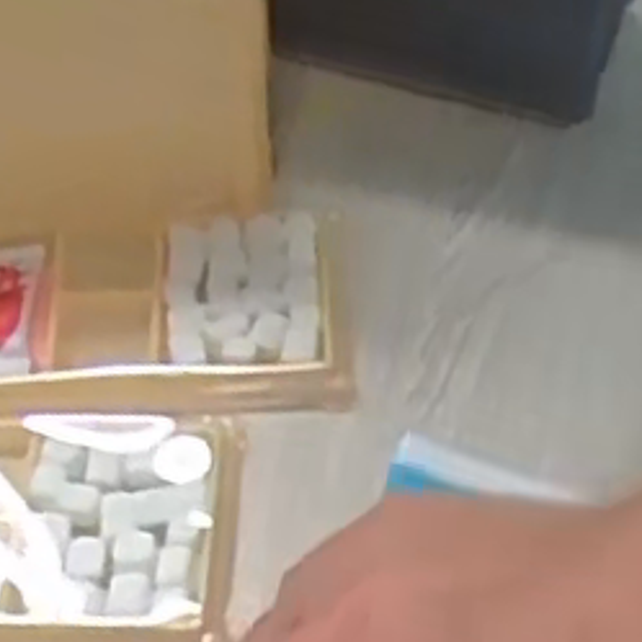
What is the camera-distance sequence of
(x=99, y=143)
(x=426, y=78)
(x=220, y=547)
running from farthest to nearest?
(x=426, y=78) > (x=99, y=143) > (x=220, y=547)

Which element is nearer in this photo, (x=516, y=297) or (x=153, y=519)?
(x=153, y=519)

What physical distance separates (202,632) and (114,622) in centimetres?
2.5

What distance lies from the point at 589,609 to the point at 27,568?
0.18 meters

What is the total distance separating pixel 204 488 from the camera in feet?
1.44

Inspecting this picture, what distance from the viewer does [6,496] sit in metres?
0.44

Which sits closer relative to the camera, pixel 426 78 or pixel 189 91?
pixel 189 91

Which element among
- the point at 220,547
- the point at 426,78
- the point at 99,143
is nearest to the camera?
the point at 220,547

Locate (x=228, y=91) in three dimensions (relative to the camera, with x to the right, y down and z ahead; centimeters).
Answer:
(-3.0, -7.5, 47.1)

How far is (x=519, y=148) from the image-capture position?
1.796 ft

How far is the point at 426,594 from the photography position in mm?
313

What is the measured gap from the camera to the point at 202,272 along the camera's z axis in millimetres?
491

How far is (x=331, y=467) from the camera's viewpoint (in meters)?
0.45

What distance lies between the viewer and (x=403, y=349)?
1.567ft

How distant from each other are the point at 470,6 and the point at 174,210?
0.425 ft

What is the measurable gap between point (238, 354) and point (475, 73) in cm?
14.8

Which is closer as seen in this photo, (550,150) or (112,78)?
(112,78)

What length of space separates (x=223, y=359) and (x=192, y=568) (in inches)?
2.91

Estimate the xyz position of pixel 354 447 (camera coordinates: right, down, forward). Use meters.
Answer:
(0.010, 0.039, 0.451)

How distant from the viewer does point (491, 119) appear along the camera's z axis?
0.54 meters

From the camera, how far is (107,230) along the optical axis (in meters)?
0.51

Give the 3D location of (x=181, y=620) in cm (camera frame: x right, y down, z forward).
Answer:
(-4.0, 8.5, 41.5)

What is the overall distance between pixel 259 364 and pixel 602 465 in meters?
0.11
